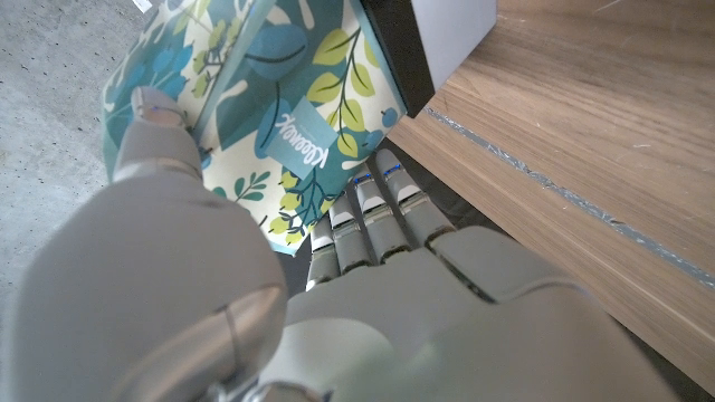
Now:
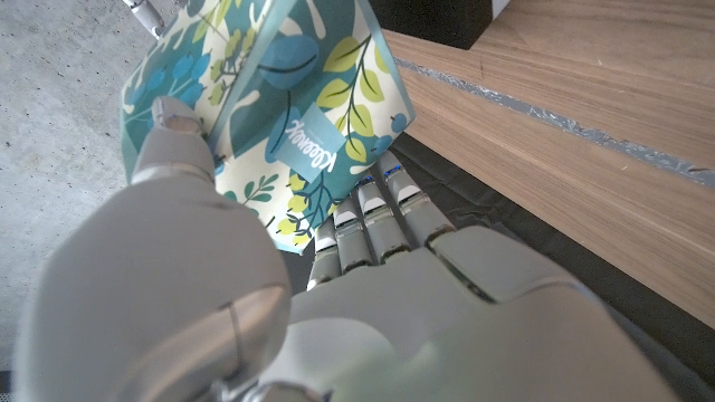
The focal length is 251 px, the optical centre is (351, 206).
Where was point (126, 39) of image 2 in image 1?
[95, 30]
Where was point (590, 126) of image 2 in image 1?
[536, 170]
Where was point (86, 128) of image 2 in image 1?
[56, 123]
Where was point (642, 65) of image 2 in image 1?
[570, 135]
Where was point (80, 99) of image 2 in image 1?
[48, 93]
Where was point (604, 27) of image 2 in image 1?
[539, 99]
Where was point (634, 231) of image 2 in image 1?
[577, 255]
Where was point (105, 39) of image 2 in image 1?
[72, 30]
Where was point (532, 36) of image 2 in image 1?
[483, 90]
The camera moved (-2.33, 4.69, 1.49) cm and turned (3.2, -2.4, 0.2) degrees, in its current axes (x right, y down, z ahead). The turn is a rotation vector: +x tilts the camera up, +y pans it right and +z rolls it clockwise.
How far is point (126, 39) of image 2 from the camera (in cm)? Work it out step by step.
In image 1: (95, 30)
Lens distortion: small, but non-square pixels can throw off triangulation
Estimated depth ≈ 78.5 cm
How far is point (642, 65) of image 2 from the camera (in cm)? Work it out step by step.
In image 1: (570, 135)
Lens distortion: small, but non-square pixels can throw off triangulation
Estimated depth ≈ 16.5 cm
